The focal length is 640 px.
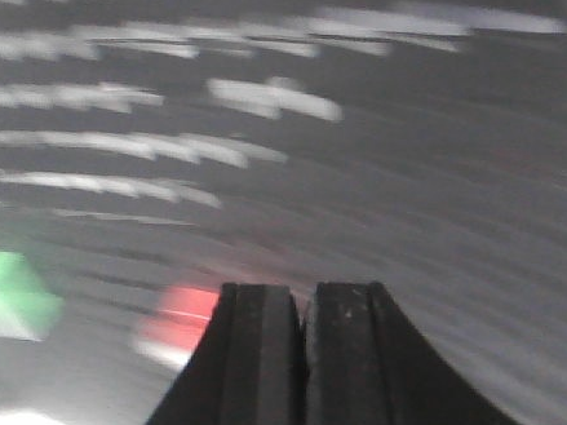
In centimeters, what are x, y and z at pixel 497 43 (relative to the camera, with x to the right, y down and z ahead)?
(4.0, -3.2, 11.6)

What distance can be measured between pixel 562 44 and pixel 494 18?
13mm

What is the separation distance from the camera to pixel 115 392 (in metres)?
0.347

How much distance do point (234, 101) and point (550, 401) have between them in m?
0.118

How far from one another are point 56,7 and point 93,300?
0.149 metres

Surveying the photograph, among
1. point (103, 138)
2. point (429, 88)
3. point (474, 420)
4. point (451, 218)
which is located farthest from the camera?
point (103, 138)

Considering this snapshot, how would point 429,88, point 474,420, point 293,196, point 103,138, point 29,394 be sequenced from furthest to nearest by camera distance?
point 29,394 > point 103,138 > point 293,196 > point 429,88 > point 474,420

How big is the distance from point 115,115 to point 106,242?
6.8 centimetres

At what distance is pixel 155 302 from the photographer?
255 mm

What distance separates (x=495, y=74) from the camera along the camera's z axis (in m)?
0.121

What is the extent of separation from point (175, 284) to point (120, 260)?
25 mm

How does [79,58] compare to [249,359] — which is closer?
[249,359]

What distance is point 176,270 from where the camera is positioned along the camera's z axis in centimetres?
23.1

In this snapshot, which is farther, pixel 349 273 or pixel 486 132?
pixel 349 273

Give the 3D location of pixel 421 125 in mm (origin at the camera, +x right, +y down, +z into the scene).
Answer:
(30, -19, 137)

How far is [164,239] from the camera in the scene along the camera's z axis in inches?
8.70

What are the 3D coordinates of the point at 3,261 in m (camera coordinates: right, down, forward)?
(-0.121, 0.021, 0.283)

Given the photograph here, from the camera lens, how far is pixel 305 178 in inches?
6.55

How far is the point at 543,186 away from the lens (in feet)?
0.436

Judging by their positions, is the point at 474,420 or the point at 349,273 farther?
the point at 349,273

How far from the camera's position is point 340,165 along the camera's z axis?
157 millimetres

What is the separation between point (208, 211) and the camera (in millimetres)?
197

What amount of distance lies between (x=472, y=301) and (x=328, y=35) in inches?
3.15
